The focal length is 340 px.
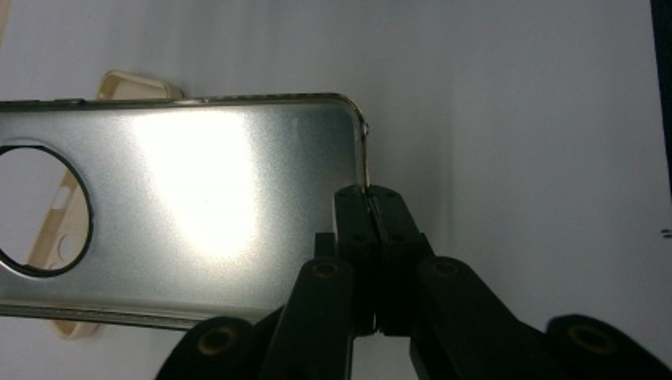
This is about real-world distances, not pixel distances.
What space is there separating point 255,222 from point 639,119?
0.135m

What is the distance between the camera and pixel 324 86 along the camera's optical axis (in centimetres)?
17.5

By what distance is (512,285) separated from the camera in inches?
4.90

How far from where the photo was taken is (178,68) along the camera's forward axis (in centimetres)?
22.5

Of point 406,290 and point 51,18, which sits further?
point 51,18

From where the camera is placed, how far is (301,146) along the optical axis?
3.60 inches

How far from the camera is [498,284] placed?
0.415 ft

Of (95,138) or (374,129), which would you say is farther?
(374,129)

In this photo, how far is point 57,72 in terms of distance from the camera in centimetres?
28.9

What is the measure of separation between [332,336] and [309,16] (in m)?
0.180

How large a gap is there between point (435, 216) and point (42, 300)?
0.145 m

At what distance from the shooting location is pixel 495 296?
2.37 inches

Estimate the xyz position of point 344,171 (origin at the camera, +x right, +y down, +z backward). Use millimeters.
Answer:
(3, -5, -92)

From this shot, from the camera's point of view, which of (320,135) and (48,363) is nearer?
(320,135)

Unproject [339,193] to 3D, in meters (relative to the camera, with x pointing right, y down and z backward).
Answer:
(0.002, 0.001, -0.092)

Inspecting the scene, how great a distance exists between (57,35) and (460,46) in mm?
342

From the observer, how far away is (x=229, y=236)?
0.098 metres

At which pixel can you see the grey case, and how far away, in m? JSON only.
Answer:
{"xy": [198, 206], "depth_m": 0.098}
